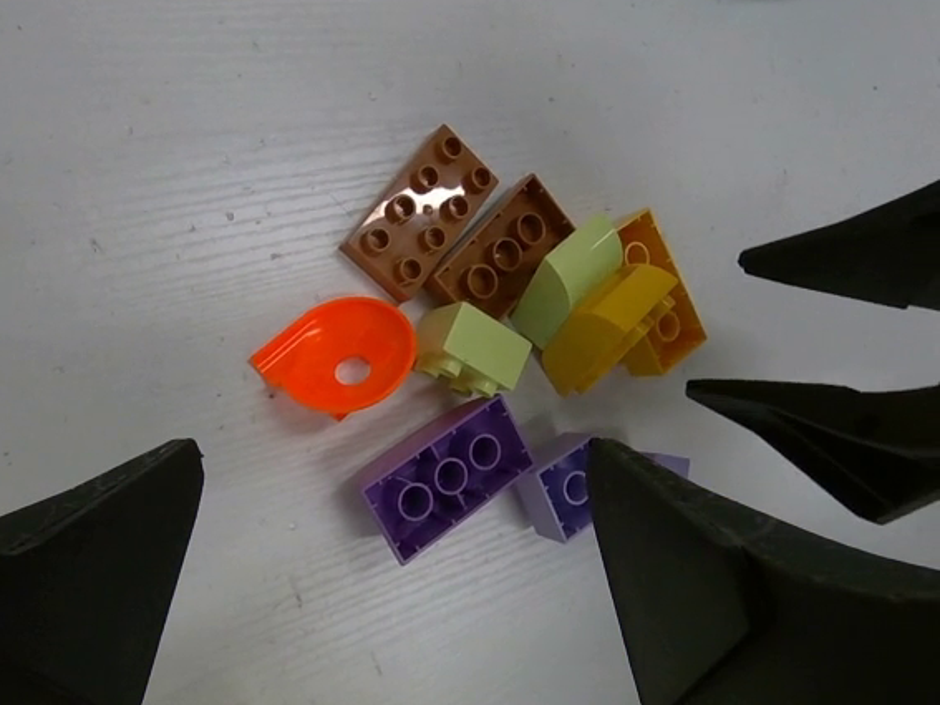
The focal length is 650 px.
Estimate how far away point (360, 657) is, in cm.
23.6
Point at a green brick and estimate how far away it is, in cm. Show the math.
Position in the image: (470, 349)
Edges: (420, 325), (517, 376)
Size in the image = √((517 - 420)² + (376 - 325)²) = 110 px
Physical size ≈ 4.0 cm
Depth = focal length · physical size / size in the image = 650 · 4.0 / 110 = 23.6 cm
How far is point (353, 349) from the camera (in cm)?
23.1
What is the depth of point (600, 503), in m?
0.14
